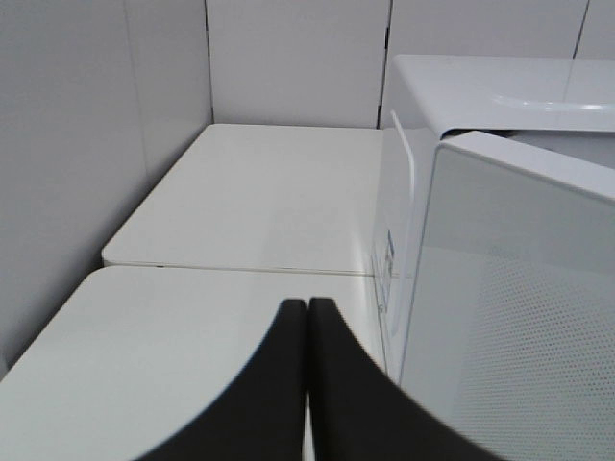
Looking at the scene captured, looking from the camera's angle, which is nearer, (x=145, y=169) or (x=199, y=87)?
(x=145, y=169)

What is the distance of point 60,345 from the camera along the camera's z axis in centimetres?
47.2

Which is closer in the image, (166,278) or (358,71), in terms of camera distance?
(166,278)

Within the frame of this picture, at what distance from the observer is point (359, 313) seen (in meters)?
0.507

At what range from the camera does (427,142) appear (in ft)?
0.863

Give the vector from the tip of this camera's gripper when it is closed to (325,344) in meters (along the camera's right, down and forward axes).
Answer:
(0.004, -0.005, -0.028)

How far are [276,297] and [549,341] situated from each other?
35.0 cm

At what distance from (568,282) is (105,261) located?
0.548 metres

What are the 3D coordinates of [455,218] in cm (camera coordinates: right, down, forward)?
(7.6, 0.4, 24.0)

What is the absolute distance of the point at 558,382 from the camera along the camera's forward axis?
0.219m

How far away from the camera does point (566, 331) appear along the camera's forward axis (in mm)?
210

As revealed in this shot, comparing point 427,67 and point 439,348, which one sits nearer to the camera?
point 439,348

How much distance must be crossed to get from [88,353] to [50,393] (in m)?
0.050

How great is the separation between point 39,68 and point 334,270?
39.4cm

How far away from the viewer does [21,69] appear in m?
0.476

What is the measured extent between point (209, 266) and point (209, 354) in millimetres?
153

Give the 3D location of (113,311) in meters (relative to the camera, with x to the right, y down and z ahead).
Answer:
(-0.208, 0.111, 0.518)

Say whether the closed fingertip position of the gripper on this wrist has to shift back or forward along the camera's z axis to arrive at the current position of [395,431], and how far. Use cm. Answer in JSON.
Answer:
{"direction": "back", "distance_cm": 5.6}

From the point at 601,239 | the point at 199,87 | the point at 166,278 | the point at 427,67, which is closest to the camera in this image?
the point at 601,239

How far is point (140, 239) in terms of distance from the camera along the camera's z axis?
65.2 centimetres

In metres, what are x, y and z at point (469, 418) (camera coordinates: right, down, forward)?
(0.093, 0.118, 0.272)

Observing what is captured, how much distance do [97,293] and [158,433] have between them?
221mm

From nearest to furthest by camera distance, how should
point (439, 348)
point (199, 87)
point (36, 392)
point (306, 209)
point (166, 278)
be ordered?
point (439, 348), point (36, 392), point (166, 278), point (306, 209), point (199, 87)

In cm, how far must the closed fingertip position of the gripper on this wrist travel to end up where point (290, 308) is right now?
1.3

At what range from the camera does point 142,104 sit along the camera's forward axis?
0.759 metres

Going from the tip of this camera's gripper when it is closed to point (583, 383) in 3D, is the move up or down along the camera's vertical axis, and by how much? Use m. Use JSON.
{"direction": "down", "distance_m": 0.044}

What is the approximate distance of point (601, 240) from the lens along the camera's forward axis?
0.188 meters
